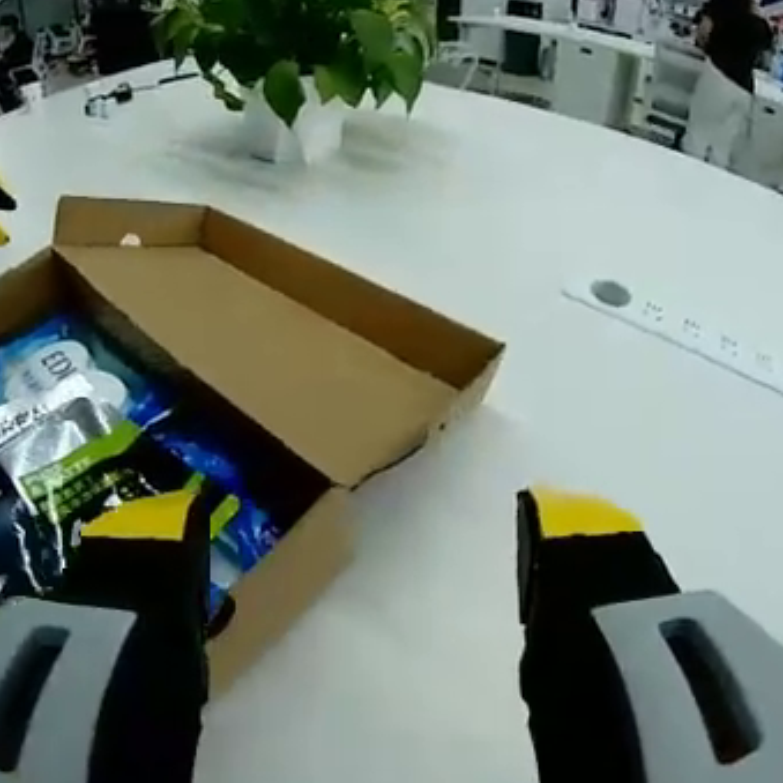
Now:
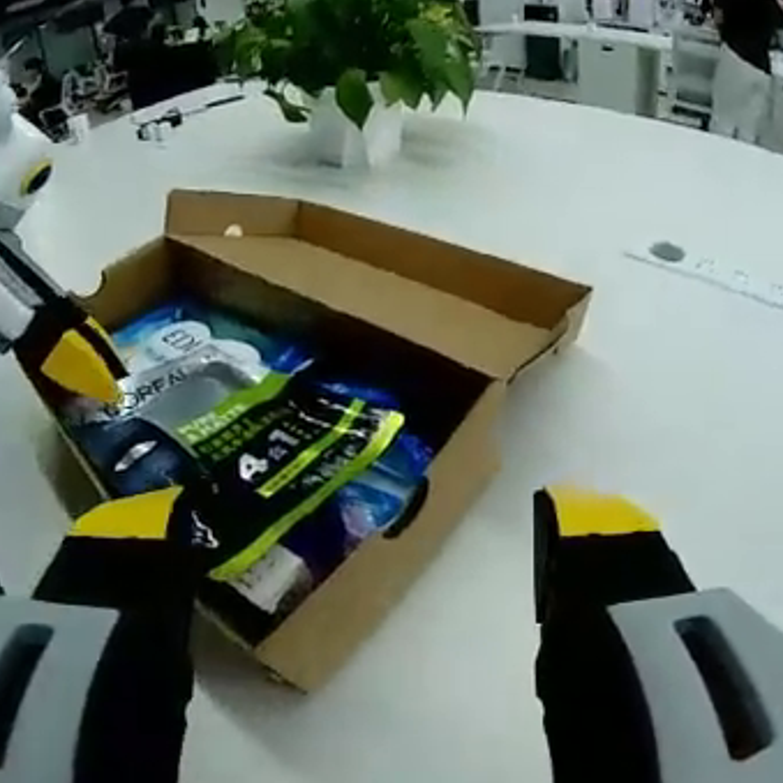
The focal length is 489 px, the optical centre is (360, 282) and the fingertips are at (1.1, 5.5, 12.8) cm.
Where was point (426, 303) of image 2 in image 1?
[326, 348]
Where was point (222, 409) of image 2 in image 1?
[69, 461]
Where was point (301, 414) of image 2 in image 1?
[141, 479]
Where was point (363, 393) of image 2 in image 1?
[207, 465]
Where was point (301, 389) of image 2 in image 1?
[147, 449]
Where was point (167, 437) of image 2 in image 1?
[12, 487]
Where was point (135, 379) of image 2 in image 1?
[2, 410]
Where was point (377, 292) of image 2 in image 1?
[274, 328]
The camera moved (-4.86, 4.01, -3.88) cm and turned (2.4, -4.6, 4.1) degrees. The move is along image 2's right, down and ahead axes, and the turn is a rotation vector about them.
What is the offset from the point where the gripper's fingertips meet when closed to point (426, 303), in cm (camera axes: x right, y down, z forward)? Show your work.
Same point in image 1: (326, 348)
Lens distortion: small
Corrected for the turn = (326, 348) rotated by (-2.4, 4.6, -4.1) degrees = (371, 370)
Shift in y = 370 − 303 = 67 px
Pixels from centre = 370 − 282 = 88 px
Depth = (focal length × move down − pixels from centre × move ahead) ÷ shift = (489 × 4.01 − 88 × (-3.88)) ÷ 67 = (1960.89 − (-341.44)) ÷ 67 = 2302.33 ÷ 67 = 34.4 cm
Right of the camera = (x − centre x) × depth ÷ focal length = (426 − 360) × 34.4 ÷ 489 = 4.6 cm
Down from the camera = (y − centre y) × depth ÷ focal length = (303 − 282) × 34.4 ÷ 489 = 1.5 cm
From the fingertips = (right, down, depth) − fingertips = (4.6, 1.5, 34.4) − (1.1, 5.5, 12.8) = (3.5, -4.0, 21.6) cm
Would the fingertips close on that exact spot? no
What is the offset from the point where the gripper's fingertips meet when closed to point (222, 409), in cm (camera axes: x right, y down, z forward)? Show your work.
Same point in image 1: (69, 461)
Lens distortion: too large to triangulate
Estimated depth ≈ 24.8 cm
Right of the camera ≈ -7.4 cm
Down from the camera ≈ 6.8 cm
From the fingertips = (right, down, depth) − fingertips = (-7.4, 6.8, 24.8) − (1.1, 5.5, 12.8) = (-8.5, 1.3, 12.0) cm
Would the fingertips close on that exact spot? no
